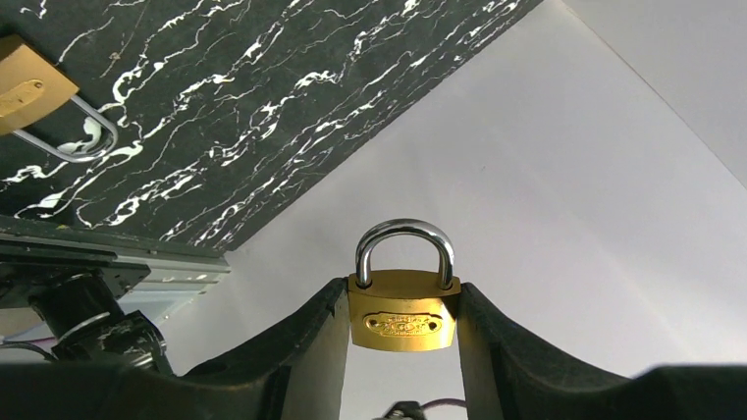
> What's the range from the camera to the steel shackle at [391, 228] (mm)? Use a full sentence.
The steel shackle at [391, 228] lies at roughly 128mm from the camera.
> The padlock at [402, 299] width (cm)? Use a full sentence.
To fit around the padlock at [402, 299], the fingers should spread 3.7cm.
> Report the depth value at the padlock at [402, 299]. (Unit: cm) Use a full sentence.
In camera coordinates, the padlock at [402, 299] has a depth of 13.8cm.
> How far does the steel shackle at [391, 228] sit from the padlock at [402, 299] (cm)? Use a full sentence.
The estimated distance from the steel shackle at [391, 228] to the padlock at [402, 299] is 2.5cm.
